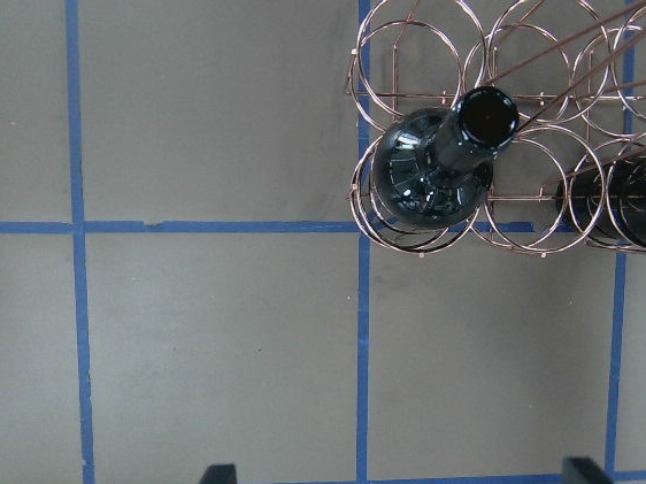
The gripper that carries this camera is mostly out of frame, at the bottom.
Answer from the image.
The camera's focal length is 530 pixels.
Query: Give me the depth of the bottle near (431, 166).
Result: Approx. 27.8 cm.
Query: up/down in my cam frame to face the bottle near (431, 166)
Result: Up.
